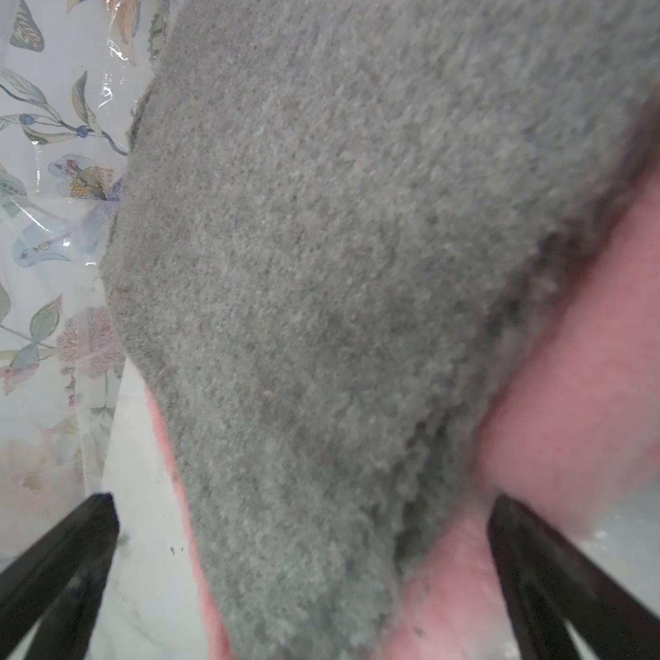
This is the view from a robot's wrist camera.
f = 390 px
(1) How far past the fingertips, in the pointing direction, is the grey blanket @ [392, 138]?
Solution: About 5.5 cm along the axis.
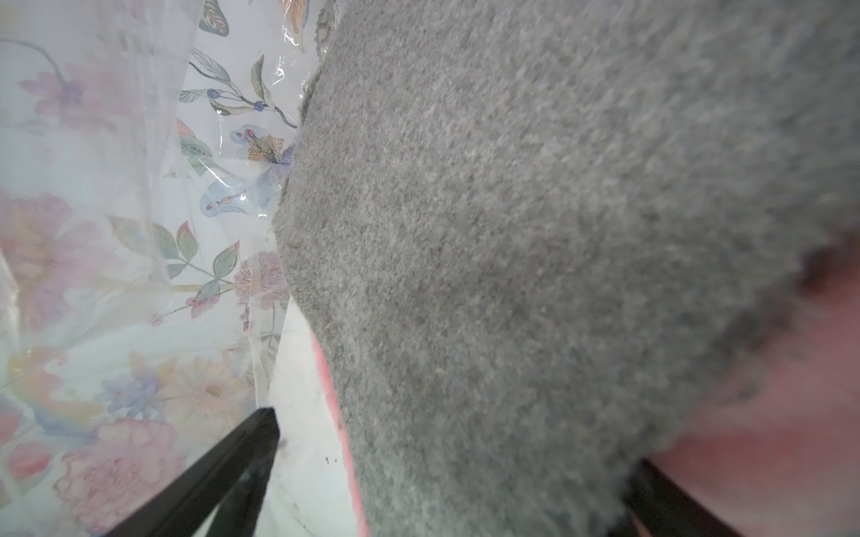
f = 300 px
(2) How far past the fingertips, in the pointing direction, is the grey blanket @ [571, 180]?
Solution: About 1.8 cm along the axis.
